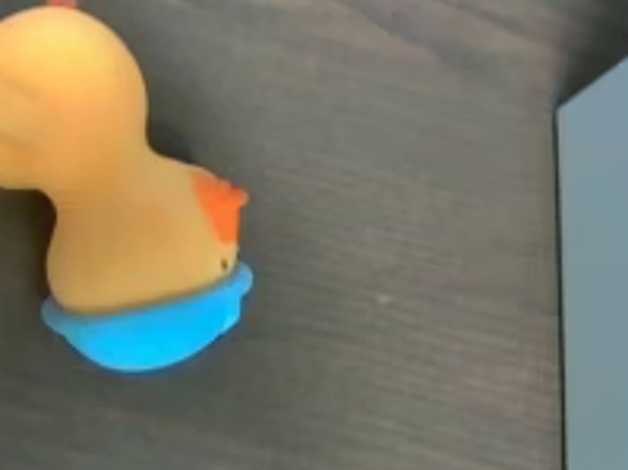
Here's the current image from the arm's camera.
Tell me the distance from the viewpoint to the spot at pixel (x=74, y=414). 0.271 m from the camera.
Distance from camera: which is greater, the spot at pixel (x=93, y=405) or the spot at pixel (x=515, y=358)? The spot at pixel (x=515, y=358) is more distant.
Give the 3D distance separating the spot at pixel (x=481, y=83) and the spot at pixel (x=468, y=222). It comes to 0.049 m.
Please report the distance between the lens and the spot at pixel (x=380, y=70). The depth is 0.345 m.
